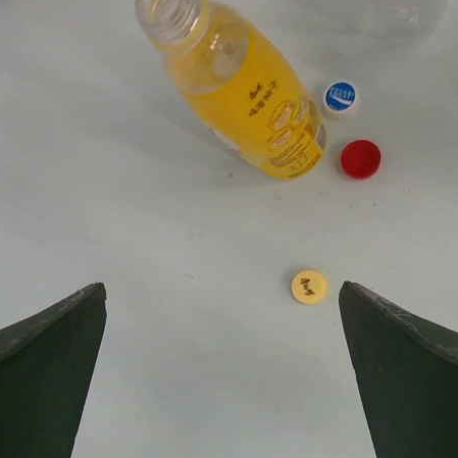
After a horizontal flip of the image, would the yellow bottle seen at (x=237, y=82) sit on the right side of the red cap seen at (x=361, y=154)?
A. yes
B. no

A.

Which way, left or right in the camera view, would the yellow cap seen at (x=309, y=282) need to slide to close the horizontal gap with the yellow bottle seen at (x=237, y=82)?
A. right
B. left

B.

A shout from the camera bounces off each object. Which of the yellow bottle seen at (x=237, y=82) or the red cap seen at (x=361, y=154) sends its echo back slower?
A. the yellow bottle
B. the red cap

B.

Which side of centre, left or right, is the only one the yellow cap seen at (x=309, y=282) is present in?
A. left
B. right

B.

